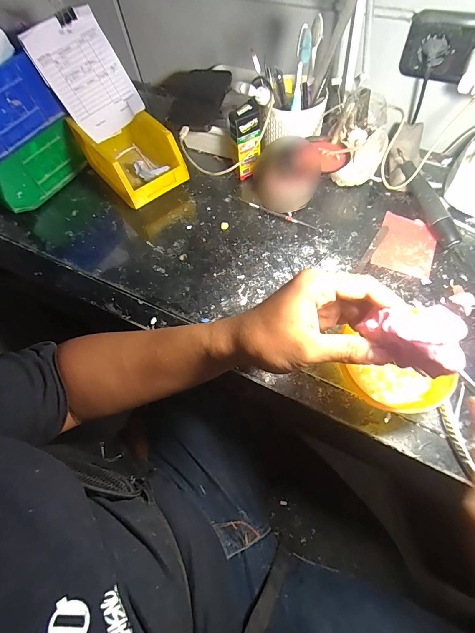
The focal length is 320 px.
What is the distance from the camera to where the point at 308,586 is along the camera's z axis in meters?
0.452

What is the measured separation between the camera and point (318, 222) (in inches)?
18.71

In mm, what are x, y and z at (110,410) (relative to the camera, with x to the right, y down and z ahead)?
(-140, 103, 369)

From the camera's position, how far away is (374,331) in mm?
249

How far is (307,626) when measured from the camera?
415 millimetres

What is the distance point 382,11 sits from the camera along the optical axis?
42.4 centimetres

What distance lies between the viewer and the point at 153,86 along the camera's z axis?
66.8cm

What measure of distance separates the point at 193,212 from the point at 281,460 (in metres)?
0.460

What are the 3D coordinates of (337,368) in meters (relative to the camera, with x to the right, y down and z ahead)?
(0.115, 0.059, 0.370)

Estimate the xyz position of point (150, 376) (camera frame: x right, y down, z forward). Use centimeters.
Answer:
(-8.6, 5.9, 32.6)

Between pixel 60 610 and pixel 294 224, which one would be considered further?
pixel 294 224

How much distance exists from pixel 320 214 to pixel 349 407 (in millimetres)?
285

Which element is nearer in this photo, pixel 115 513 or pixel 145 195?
pixel 115 513

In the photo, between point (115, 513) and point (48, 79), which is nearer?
point (115, 513)

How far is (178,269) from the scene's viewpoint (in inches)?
17.88

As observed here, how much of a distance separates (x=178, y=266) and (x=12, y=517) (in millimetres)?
315

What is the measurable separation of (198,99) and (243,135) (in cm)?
25.2

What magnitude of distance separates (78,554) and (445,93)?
731 millimetres

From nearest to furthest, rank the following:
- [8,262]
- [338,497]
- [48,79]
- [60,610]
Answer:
[60,610] → [48,79] → [8,262] → [338,497]

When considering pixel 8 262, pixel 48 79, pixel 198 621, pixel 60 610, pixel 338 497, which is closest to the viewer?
pixel 60 610

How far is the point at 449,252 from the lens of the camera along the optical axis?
43.1 centimetres

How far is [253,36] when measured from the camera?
53.8 centimetres

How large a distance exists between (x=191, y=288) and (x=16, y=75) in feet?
1.146
